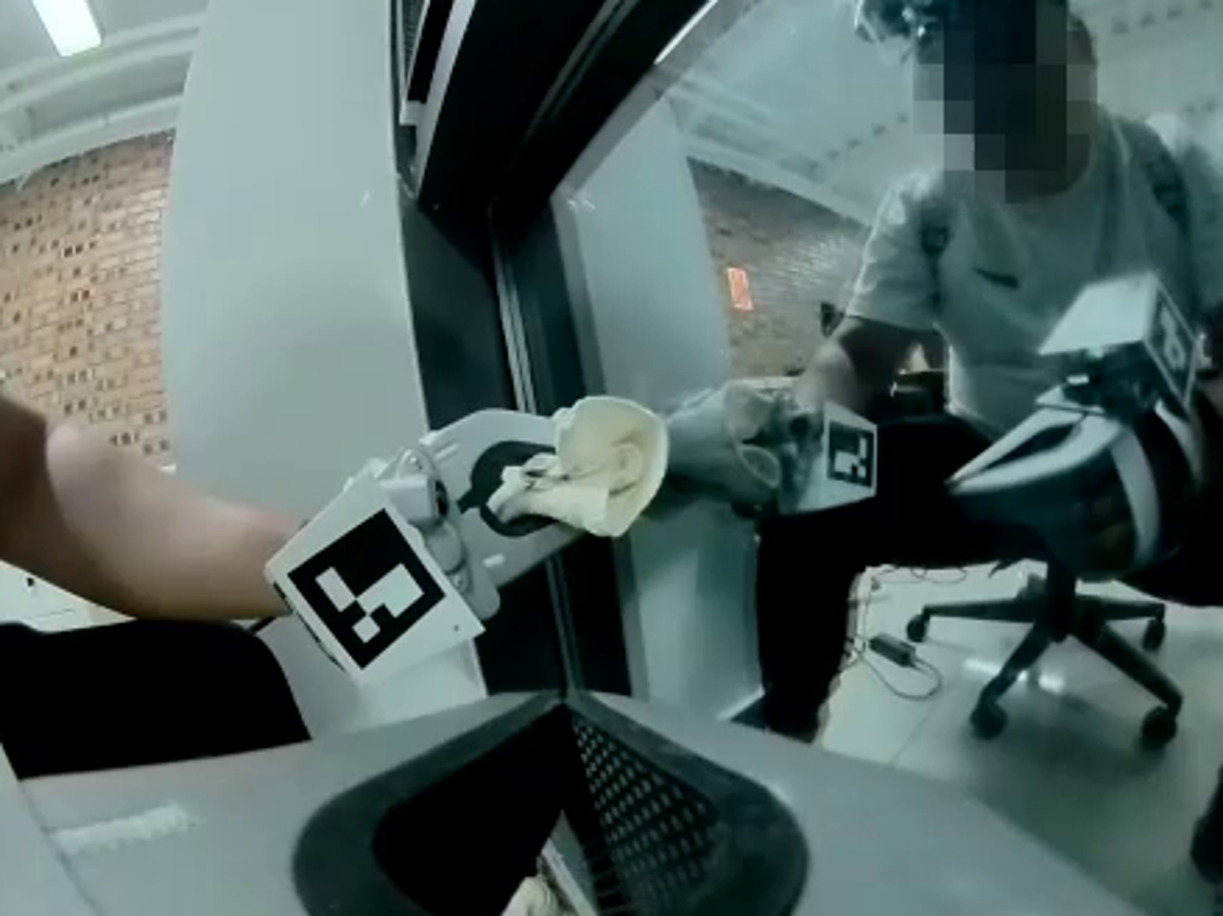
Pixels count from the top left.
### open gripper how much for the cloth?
8.0 cm wide.

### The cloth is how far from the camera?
Somewhere near 22.6 cm.

